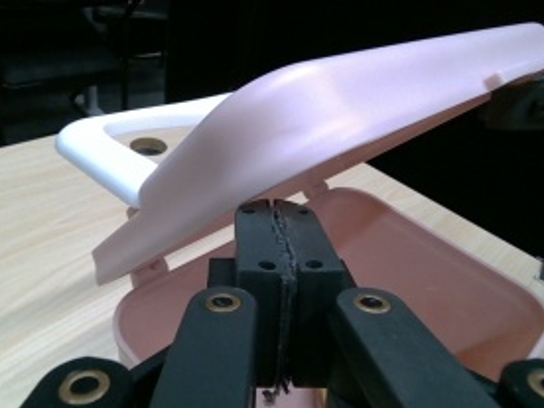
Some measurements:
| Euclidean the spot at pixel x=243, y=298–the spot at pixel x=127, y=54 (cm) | 149.8 |
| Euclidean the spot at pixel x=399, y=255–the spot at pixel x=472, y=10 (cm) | 83.9 |
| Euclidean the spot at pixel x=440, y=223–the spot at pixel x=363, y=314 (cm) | 52.4 |
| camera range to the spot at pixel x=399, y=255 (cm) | 32.4 |
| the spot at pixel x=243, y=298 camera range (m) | 0.071 |
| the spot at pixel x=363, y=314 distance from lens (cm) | 6.9 |
